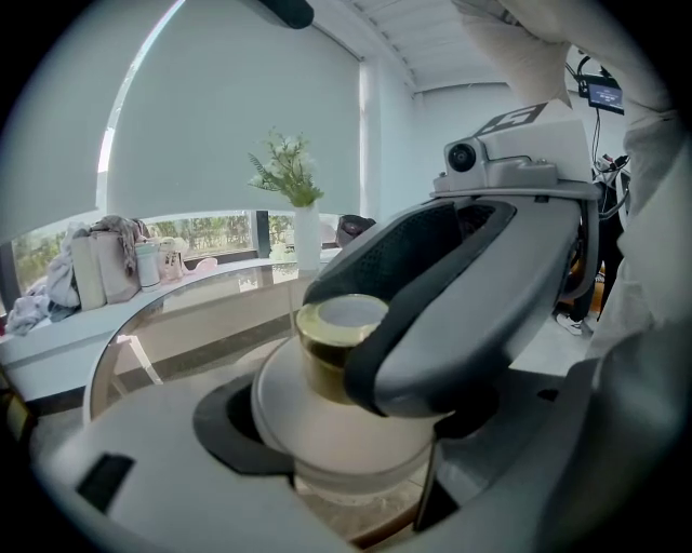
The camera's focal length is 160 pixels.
how much deeper in the frame is the surface at (x=401, y=132) than the surface at (x=250, y=190)
I need it in metres. Digits only. Answer: 0.70
Roughly how far is the surface at (x=250, y=190) from the surface at (x=315, y=248) in the actual scene, in metres? Digits only. Answer: 0.70
Quick one: depth of the surface at (x=385, y=171), in metres? Digits only. Answer: 1.39
Any idea how far the surface at (x=401, y=132) is from the surface at (x=211, y=227), in metres? Digits only. Answer: 2.13
